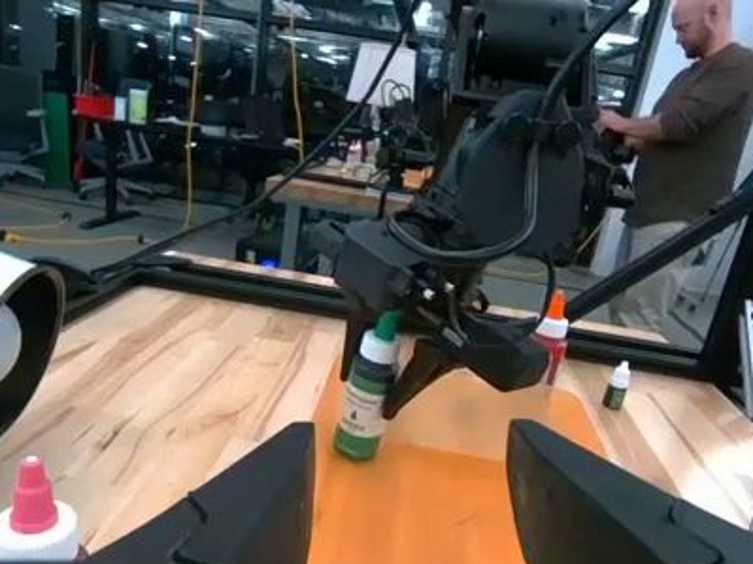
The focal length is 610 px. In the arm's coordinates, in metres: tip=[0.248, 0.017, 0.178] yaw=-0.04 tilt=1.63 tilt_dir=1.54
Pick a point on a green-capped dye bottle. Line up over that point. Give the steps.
Green-capped dye bottle: pixel (365, 393)
Spot straight below the gripper: below the image
Error right in the image: about 0.005 m
Error up in the image: about 0.305 m
Image right, in the arm's axes = (cos(yaw), sin(yaw)) = (cos(-0.04), sin(-0.04)) = (0.999, -0.040)
Image up, in the arm's axes = (-sin(yaw), cos(yaw)) = (0.040, 0.999)
Move = error right * image right + error up * image up = 0.005 * (0.999, -0.040) + 0.305 * (0.040, 0.999) = (0.017, 0.304) m
New position = tip + move = (0.248, 0.017) + (0.017, 0.304) = (0.265, 0.321) m
Distance to move = sqrt(0.017^2 + 0.304^2) = 0.304 m
Lined up already (within 0.02 m)? 0.304 >= 0.02, so no
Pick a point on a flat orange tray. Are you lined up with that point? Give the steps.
Flat orange tray: pixel (412, 547)
Spot straight below the gripper: below the image
Error right in the image: about 0.045 m
Error up in the image: about 0.227 m
Image right, in the arm's axes = (cos(yaw), sin(yaw)) = (cos(-0.04), sin(-0.04)) = (0.999, -0.040)
Image up, in the arm's axes = (-sin(yaw), cos(yaw)) = (0.040, 0.999)
Move = error right * image right + error up * image up = 0.045 * (0.999, -0.040) + 0.227 * (0.040, 0.999) = (0.054, 0.225) m
New position = tip + move = (0.248, 0.017) + (0.054, 0.225) = (0.302, 0.242) m
Distance to move = sqrt(0.054^2 + 0.225^2) = 0.231 m
Lined up (within 0.02 m)? 0.231 >= 0.02, so no
